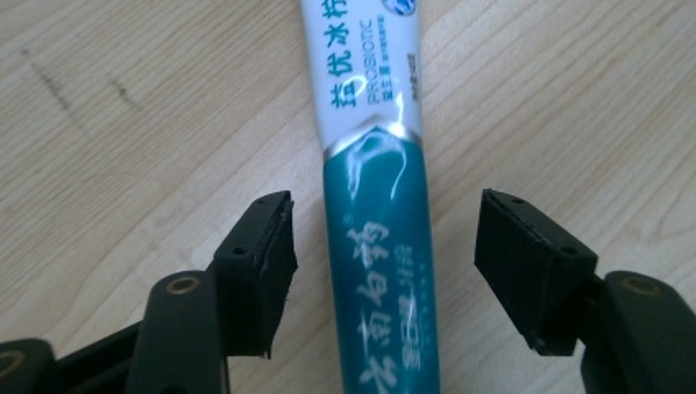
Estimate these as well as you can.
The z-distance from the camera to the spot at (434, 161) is 5.1 inches.
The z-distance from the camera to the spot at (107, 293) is 5.3 inches.
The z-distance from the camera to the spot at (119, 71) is 5.3 inches.
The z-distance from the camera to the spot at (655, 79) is 5.0 inches.
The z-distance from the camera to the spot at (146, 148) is 5.3 inches.
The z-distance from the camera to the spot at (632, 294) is 2.5 inches.
